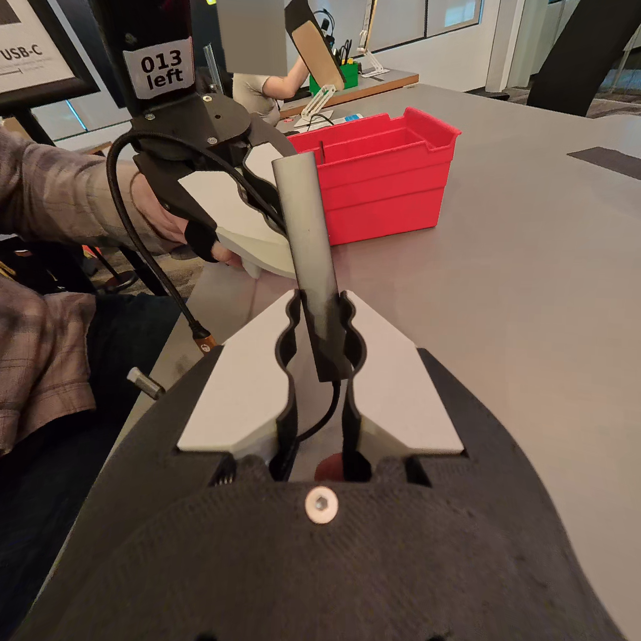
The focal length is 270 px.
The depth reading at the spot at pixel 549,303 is 23 centimetres.
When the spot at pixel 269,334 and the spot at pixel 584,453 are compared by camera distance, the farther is the spot at pixel 584,453.
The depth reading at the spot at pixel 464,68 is 388 centimetres.
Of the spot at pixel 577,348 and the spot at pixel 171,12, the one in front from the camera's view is the spot at pixel 171,12.
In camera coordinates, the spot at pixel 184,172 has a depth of 16 centimetres.
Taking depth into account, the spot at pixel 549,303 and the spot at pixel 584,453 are 13 centimetres apart.
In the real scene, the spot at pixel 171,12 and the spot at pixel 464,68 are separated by 554 centimetres, point to point.
